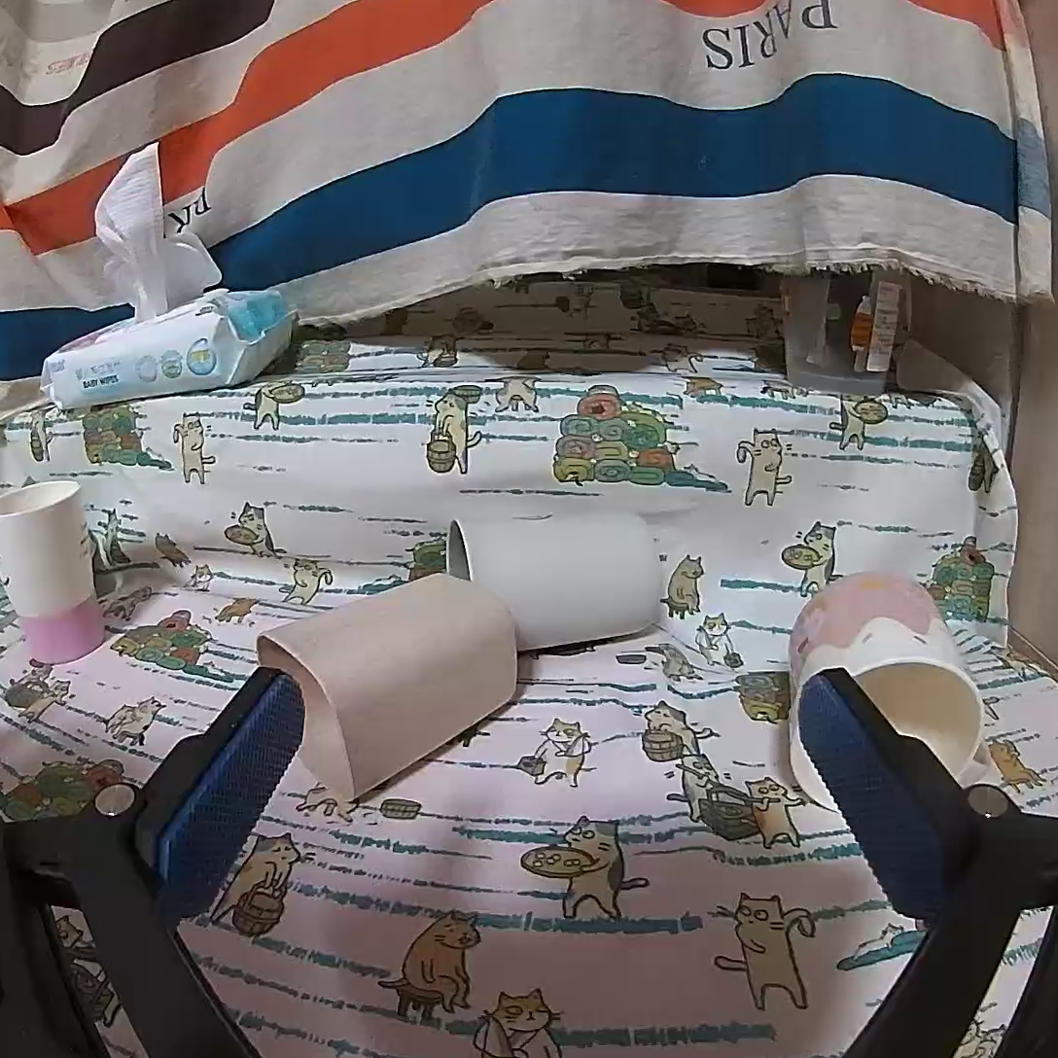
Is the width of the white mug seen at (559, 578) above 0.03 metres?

yes

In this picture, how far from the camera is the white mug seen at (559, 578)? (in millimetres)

about 313 millimetres

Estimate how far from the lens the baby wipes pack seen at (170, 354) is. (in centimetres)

about 35.6 centimetres

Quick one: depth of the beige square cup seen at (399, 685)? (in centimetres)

about 22.4 centimetres

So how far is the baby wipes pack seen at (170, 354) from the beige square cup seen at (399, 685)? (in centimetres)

about 30.6 centimetres

